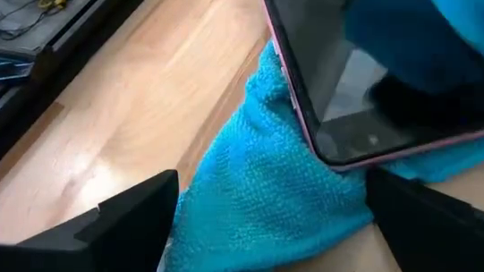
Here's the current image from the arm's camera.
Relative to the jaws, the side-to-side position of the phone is 4.5 cm right.
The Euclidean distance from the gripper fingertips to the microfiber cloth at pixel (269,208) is 1.4 cm.
